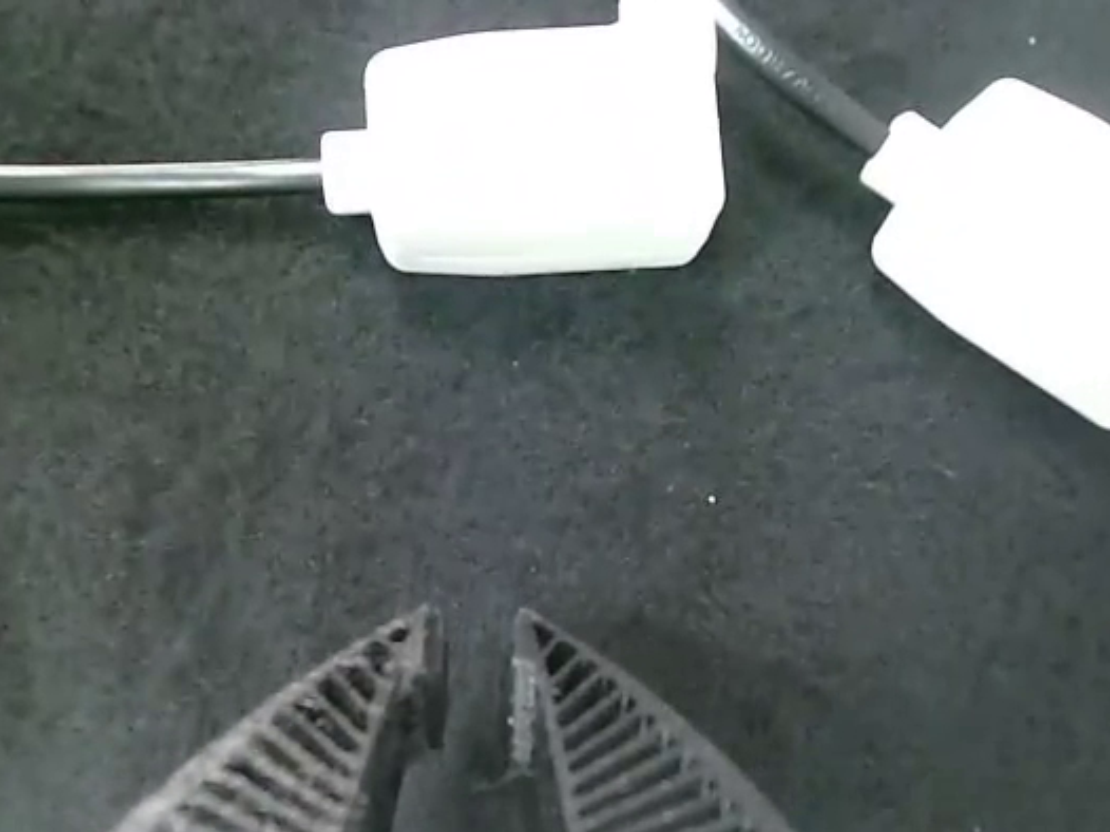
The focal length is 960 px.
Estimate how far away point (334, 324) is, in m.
0.144
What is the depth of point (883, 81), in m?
0.150
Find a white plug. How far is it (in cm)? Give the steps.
Location: (528, 150)
Endpoints: (320, 151), (719, 130)
Size in pixels = √((719 − 320)² + (151 − 130)²) = 400 px
Physical size ≈ 5.7 cm
Distance = focal length × physical size ÷ size in pixels = 960 × 5.7 ÷ 400 = 13.7 cm
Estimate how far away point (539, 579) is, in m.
0.140
